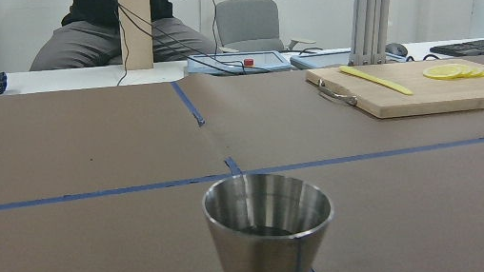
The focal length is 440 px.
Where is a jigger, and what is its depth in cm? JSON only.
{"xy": [268, 219], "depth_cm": 17.8}
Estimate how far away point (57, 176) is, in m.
0.451
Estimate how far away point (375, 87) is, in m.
0.678
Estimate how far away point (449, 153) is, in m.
0.480
